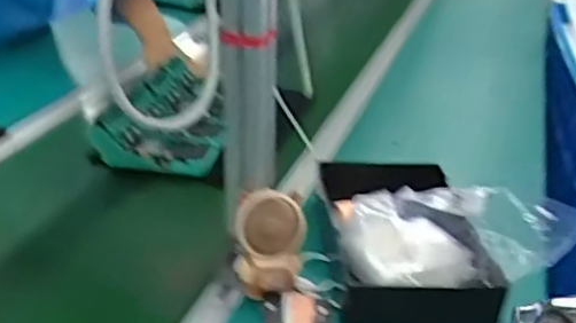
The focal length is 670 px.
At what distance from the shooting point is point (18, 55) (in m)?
1.331

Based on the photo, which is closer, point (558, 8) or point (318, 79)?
point (558, 8)

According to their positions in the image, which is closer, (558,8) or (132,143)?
(132,143)

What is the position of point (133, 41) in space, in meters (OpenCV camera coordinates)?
(-0.294, -0.229, 1.264)

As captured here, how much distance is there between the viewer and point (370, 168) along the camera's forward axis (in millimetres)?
858

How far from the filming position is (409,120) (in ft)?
7.642

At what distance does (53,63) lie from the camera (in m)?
1.373

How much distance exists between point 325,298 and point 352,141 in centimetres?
163.0

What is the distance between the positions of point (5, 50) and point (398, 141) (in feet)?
4.633

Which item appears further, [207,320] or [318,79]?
[318,79]

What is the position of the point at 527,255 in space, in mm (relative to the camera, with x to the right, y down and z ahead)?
(241, 95, 672)

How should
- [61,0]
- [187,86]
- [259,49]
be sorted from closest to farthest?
[259,49] → [187,86] → [61,0]

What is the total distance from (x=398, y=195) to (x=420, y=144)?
1702mm

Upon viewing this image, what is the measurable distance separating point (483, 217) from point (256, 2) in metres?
0.337

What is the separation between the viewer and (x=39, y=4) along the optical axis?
1.246 meters

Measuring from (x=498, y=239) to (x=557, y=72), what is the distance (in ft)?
2.450

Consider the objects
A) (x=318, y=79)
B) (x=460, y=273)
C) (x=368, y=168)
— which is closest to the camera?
(x=460, y=273)

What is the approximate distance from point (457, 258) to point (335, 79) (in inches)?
60.82

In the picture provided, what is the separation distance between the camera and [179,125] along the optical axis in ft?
1.492

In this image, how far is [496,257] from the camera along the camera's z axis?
0.683 m

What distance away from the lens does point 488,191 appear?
0.700 m

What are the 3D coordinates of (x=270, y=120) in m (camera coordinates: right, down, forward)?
(-0.019, -0.044, 0.725)

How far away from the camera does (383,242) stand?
682mm
